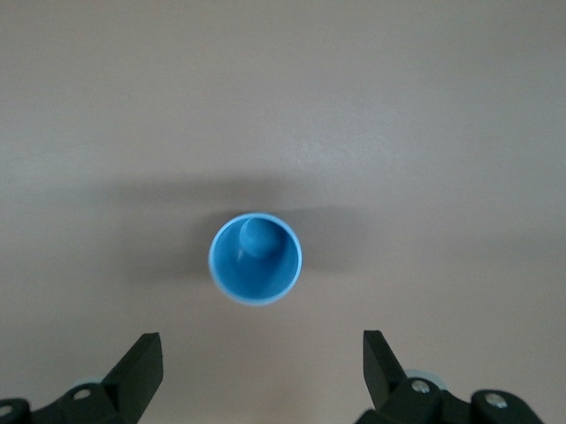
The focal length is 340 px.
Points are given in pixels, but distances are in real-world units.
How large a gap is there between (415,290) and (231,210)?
24.0 cm

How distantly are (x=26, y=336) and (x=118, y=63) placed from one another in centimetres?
34.8

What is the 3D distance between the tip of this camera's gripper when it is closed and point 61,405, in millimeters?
85

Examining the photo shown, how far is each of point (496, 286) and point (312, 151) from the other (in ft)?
0.908

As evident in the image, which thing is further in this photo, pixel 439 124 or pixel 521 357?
pixel 521 357

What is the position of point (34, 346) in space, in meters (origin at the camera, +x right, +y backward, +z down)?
(-0.310, -0.418, 0.165)

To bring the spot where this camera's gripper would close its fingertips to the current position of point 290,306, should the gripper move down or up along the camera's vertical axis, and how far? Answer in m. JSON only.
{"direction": "down", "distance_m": 0.053}

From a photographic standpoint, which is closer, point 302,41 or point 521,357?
point 302,41

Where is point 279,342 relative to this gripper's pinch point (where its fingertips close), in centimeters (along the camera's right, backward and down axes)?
(0.3, -25.5, 9.9)

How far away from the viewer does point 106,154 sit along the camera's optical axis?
389mm

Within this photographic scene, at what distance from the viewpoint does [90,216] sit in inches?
15.69

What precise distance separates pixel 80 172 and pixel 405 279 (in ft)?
1.316

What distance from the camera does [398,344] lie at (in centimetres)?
42.0

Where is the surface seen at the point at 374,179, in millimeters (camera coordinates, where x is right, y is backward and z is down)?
(103, -395, -39)

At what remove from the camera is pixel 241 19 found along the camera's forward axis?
372 mm

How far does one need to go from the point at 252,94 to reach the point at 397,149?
0.577ft

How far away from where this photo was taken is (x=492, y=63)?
0.379m

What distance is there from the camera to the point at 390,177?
1.294ft

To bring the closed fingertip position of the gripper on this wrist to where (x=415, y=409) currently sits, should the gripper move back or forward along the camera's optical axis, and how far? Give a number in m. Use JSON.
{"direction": "back", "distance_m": 0.071}

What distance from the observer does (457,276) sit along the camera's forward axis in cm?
41.0

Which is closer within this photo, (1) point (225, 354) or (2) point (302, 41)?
(2) point (302, 41)

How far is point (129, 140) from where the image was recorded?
1.272 feet

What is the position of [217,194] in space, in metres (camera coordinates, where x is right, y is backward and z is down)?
(-0.078, -0.396, -0.022)

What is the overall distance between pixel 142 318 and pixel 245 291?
176 mm

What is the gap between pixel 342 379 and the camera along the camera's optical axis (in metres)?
0.425
